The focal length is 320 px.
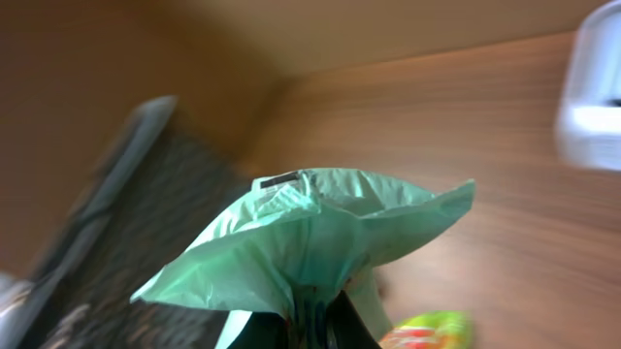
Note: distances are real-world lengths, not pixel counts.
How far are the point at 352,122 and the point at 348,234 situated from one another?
0.50m

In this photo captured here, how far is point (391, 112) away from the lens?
502 millimetres

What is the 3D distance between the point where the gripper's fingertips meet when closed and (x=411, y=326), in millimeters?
270

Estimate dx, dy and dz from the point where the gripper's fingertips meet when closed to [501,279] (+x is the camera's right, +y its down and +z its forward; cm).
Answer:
(17.9, 6.4, 19.4)

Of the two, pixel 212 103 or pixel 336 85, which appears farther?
pixel 212 103

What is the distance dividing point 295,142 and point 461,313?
17.69 inches

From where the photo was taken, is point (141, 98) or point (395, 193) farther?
point (141, 98)

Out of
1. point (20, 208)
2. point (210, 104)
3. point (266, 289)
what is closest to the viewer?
point (266, 289)

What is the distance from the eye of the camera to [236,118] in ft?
2.91

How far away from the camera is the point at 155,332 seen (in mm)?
445

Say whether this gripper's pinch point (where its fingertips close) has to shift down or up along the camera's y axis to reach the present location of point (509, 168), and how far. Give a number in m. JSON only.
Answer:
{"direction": "up", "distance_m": 0.040}

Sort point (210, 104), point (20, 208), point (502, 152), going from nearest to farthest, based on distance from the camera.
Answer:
point (502, 152) → point (20, 208) → point (210, 104)

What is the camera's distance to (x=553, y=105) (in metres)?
0.33

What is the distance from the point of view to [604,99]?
24.0 cm

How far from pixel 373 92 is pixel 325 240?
0.52m

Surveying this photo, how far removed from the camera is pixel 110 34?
2.358ft

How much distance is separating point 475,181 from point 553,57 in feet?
0.55

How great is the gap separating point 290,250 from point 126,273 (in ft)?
1.41

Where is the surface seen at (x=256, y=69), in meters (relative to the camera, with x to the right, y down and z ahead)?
(-0.141, -0.289, 0.872)

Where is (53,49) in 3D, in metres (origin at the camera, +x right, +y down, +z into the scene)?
(-0.542, -0.264, 0.665)

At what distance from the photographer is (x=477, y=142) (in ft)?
1.22

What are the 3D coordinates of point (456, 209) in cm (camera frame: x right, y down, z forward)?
(4.3, 1.1, 9.0)

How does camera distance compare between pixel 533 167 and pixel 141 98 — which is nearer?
pixel 533 167

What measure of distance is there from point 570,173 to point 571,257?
0.264 ft

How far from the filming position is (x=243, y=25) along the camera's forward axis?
2.398 ft

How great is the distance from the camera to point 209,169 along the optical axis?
497 millimetres

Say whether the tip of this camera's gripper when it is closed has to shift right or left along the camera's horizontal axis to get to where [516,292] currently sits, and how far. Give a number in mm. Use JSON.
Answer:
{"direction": "right", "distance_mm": 185}
